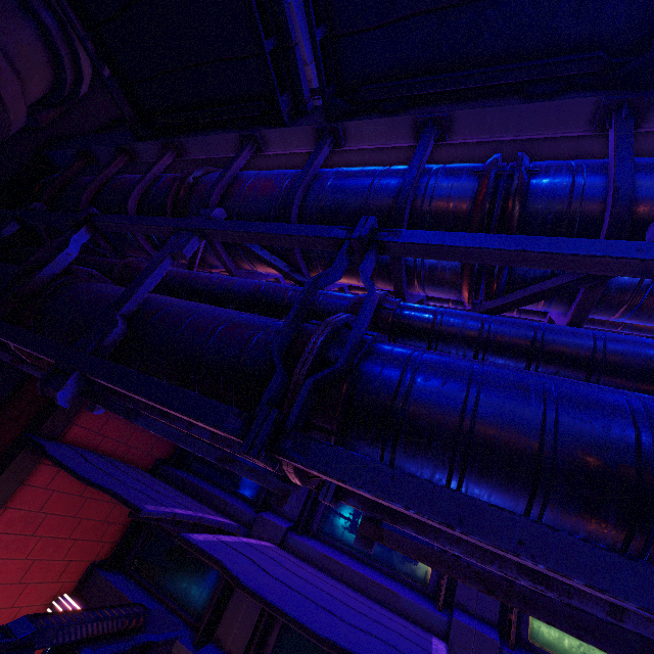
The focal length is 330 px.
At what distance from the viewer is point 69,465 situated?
623 cm

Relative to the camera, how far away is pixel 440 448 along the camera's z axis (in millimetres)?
2320

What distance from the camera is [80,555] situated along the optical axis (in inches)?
353

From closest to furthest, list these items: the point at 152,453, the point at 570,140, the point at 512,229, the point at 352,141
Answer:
the point at 512,229
the point at 570,140
the point at 352,141
the point at 152,453

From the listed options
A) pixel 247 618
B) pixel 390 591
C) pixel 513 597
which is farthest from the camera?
pixel 247 618

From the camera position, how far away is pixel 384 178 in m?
4.20

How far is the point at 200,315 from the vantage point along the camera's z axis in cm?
381

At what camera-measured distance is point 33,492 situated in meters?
7.69

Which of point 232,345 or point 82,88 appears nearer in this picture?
point 232,345

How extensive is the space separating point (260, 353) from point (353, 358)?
971mm

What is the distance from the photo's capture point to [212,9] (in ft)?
15.6

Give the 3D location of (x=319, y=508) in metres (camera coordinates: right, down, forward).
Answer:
(-0.21, 5.07, 9.15)

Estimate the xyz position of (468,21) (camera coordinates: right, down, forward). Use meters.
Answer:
(1.63, -3.51, 3.76)

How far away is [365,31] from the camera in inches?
167

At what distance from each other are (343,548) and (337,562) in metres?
0.61

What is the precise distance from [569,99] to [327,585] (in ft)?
26.7

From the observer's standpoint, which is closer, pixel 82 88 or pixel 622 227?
pixel 622 227

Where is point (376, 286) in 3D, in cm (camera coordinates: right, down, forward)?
(73, -60, 484)

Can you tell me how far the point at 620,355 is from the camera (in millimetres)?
2982

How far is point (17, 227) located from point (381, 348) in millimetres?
7841

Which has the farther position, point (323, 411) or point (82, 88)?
point (82, 88)

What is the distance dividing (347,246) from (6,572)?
1079 centimetres

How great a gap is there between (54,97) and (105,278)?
511cm
